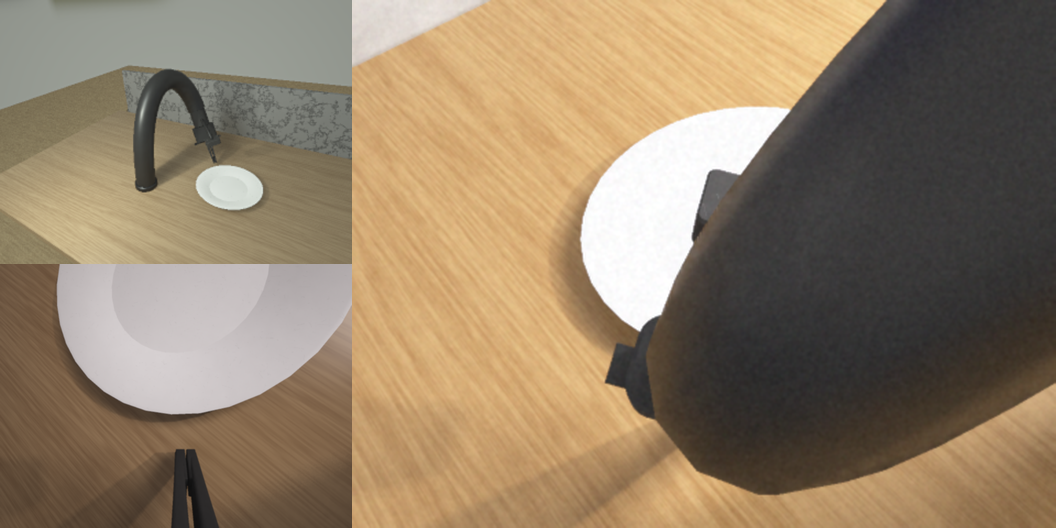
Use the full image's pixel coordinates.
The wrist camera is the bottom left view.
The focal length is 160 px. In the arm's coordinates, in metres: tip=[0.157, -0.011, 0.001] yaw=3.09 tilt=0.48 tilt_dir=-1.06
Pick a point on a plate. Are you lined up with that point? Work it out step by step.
Plate: pixel (197, 327)
Spot straight below the gripper: (188, 451)
Error right in the image: about 0.008 m
Error up in the image: about 0.106 m
Image right, in the arm's axes = (cos(yaw), sin(yaw)) = (cos(3.09), sin(3.09)) = (-0.999, 0.052)
Image up, in the arm's axes = (-sin(yaw), cos(yaw)) = (-0.052, -0.999)
Move = error right * image right + error up * image up = 0.008 * (-0.999, 0.052) + 0.106 * (-0.052, -0.999) = (-0.014, -0.105) m
Target = tip + move = (0.157, -0.011) + (-0.014, -0.105) = (0.143, -0.116) m
Length of the move = sqrt((-0.014)^2 + (-0.105)^2) = 0.106 m
Lined up (within 0.02 m)? 0.106 >= 0.02, so no
